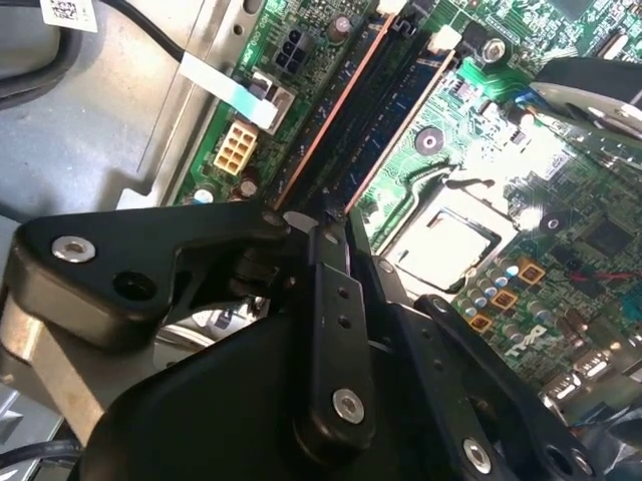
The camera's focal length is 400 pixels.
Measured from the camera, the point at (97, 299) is 6cm away.
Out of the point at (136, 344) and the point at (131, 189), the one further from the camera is the point at (131, 189).
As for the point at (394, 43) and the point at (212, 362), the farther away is the point at (394, 43).
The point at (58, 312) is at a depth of 6cm.
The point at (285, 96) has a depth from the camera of 15cm.
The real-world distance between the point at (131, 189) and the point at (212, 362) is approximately 15cm.
